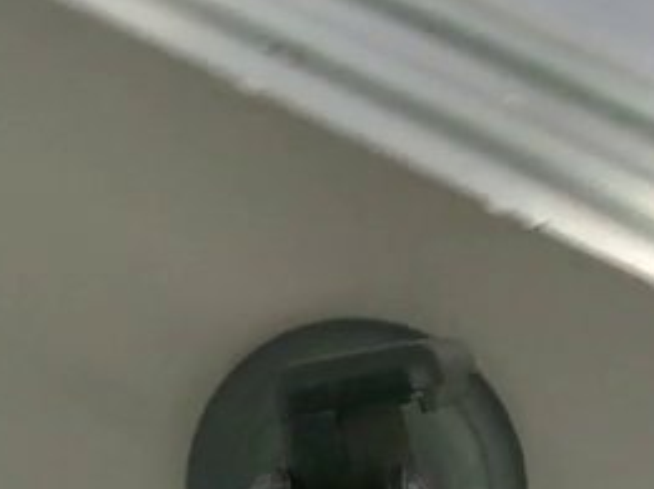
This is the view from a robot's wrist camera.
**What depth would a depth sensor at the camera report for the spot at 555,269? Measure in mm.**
330 mm

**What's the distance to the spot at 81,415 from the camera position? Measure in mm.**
347 mm

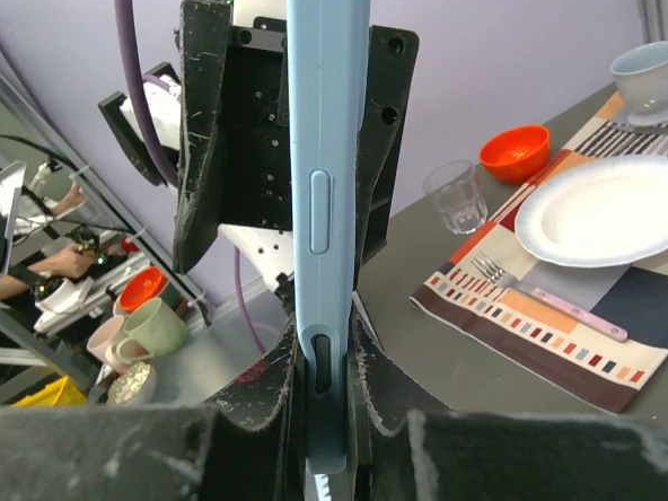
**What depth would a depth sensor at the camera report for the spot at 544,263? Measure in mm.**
561 mm

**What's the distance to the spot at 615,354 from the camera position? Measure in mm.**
427 mm

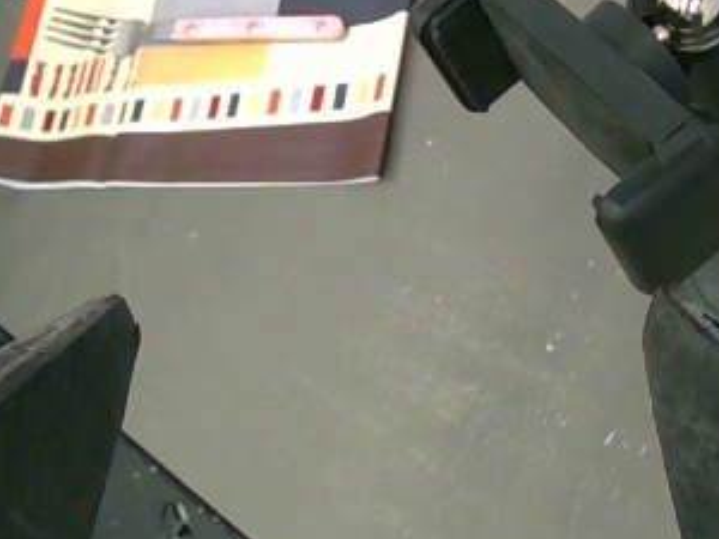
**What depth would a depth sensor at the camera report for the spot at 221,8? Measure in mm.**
521 mm

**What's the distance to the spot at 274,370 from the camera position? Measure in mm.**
441 mm

